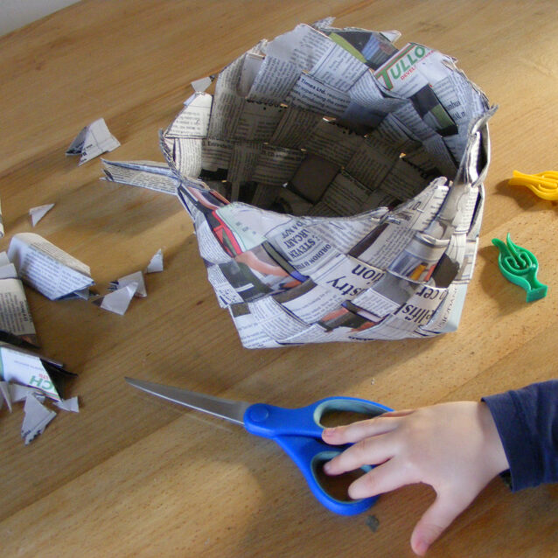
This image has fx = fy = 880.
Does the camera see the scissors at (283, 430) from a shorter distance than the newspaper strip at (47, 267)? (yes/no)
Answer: yes
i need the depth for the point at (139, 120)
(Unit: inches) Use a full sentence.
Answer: The depth of the point at (139, 120) is 31.5 in.
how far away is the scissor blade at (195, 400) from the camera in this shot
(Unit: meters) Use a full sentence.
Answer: Seen from the camera, the scissor blade at (195, 400) lies at a depth of 0.620 m.
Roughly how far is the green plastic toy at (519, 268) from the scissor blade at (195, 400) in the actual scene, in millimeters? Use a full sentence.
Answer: In the real scene, the green plastic toy at (519, 268) and the scissor blade at (195, 400) are separated by 258 mm, point to point.
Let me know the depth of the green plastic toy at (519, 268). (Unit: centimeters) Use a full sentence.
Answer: The camera sees the green plastic toy at (519, 268) at a depth of 65.8 cm.
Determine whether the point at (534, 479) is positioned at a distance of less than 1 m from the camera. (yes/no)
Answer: yes
